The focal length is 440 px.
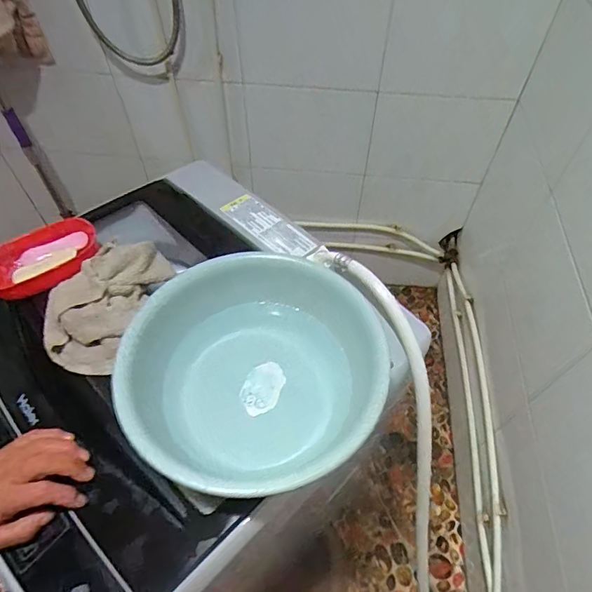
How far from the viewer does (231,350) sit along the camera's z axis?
505 mm

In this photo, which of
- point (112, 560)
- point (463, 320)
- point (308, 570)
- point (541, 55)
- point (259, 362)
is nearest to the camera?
point (112, 560)

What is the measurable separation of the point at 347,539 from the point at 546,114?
1173mm

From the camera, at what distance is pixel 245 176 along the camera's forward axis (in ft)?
4.318

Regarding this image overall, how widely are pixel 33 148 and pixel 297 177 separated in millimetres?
723

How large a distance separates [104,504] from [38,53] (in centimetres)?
83.4

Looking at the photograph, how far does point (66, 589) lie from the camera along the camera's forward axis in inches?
15.93

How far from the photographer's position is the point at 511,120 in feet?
3.442

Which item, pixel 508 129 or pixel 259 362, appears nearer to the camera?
pixel 259 362

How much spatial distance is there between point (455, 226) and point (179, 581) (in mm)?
1178

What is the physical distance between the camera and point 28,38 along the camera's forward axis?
80.1 centimetres

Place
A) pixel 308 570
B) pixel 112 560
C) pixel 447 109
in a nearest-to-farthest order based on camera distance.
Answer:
pixel 112 560 < pixel 447 109 < pixel 308 570

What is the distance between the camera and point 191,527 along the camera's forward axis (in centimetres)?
41.9

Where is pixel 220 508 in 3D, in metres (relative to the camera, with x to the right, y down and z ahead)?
(-0.073, 0.206, 0.426)

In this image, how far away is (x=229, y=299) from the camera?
50.9 cm

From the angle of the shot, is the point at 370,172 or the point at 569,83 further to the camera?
the point at 370,172

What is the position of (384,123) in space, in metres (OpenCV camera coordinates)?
(0.223, -0.435, 1.111)

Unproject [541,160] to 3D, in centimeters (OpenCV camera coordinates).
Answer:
(61.2, -33.8, 109.9)

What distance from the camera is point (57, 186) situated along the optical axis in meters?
1.351

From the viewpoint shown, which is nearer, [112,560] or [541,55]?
[112,560]

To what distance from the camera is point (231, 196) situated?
67.7 cm

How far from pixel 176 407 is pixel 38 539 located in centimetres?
17.6

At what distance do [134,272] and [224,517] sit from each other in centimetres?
30.1
